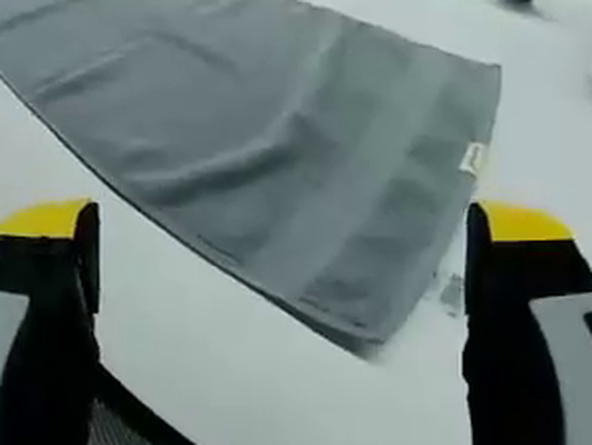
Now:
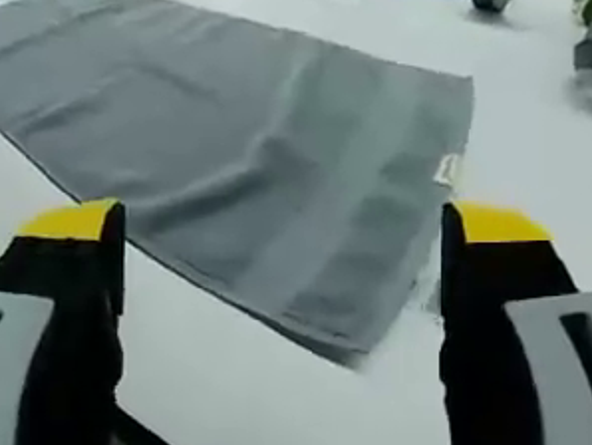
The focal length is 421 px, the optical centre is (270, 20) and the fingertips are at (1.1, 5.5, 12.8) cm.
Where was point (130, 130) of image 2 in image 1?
[149, 99]
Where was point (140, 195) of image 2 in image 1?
[156, 167]
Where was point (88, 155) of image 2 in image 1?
[105, 123]
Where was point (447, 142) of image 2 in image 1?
[474, 129]
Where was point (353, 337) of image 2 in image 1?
[371, 327]
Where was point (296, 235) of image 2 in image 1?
[316, 215]
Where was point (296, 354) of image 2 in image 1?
[311, 341]
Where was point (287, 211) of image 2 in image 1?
[307, 190]
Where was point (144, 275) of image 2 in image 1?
[158, 250]
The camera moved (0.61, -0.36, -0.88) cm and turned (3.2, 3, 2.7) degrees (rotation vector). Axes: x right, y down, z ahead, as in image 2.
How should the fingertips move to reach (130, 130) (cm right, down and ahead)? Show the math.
Match in image 1: (149, 99)
Lens distortion: small
With the camera's turn undone = (149, 99) rotated by (-3.2, -3, -2.7) degrees = (128, 131)
Disparity in x = 128 − 130 = -2 px, too small to triangulate
Depth by eye ≈ 35.2 cm
Right of the camera ≈ -12.5 cm
Down from the camera ≈ 9.8 cm
From the fingertips = (right, down, depth) − fingertips = (-12.5, 9.8, 35.2) − (1.1, 5.5, 12.8) = (-13.6, 4.3, 22.4) cm
Between the fingers? no
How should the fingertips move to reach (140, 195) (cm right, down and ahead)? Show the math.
Match in image 1: (156, 167)
Lens distortion: too large to triangulate
Depth by eye ≈ 28.1 cm
Right of the camera ≈ -9.6 cm
Down from the camera ≈ 13.0 cm
From the fingertips = (right, down, depth) − fingertips = (-9.6, 13.0, 28.1) − (1.1, 5.5, 12.8) = (-10.7, 7.5, 15.3) cm
Between the fingers? no
